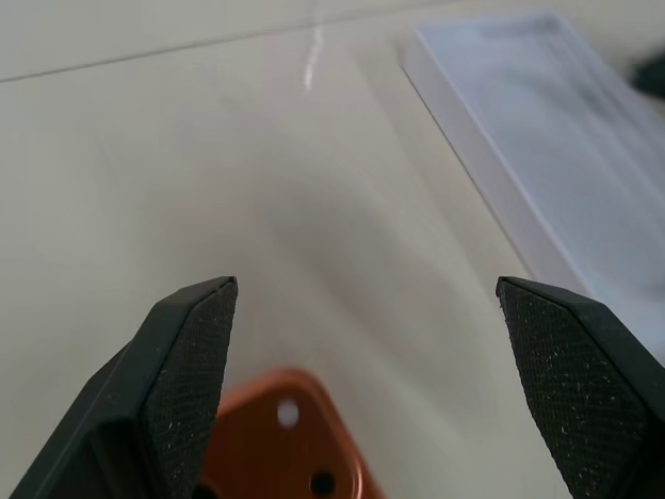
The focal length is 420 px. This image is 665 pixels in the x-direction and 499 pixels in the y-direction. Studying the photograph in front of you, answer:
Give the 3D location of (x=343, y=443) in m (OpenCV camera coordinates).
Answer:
(0.003, 0.056, 0.121)

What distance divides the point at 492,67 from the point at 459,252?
13.7 centimetres

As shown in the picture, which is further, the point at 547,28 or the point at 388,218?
the point at 547,28

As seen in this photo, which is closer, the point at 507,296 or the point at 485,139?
the point at 507,296

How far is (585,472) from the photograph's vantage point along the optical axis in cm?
6.8

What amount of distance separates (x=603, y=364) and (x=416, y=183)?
0.467ft

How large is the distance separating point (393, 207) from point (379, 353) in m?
0.068

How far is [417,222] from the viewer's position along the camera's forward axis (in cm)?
18.8

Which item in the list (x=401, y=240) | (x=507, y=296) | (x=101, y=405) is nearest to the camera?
(x=101, y=405)

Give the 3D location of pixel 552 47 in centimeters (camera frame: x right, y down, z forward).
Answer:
(14.5, -13.4, 27.7)

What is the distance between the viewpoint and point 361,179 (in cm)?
19.2

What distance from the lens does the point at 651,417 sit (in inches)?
2.21

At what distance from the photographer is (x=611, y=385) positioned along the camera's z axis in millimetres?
63

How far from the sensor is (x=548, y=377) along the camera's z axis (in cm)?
7.9

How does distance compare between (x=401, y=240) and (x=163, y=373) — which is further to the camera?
(x=401, y=240)

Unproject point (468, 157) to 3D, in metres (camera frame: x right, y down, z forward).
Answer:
(0.068, -0.047, 0.213)

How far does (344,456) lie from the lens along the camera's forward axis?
11.8 centimetres

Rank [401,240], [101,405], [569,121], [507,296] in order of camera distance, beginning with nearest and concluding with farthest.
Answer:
[101,405], [507,296], [401,240], [569,121]

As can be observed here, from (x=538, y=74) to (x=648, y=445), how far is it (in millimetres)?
258

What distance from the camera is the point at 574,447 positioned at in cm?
7.1

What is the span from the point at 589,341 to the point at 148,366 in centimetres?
7.0

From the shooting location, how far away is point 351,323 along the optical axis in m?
0.155

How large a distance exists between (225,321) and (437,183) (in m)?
0.138
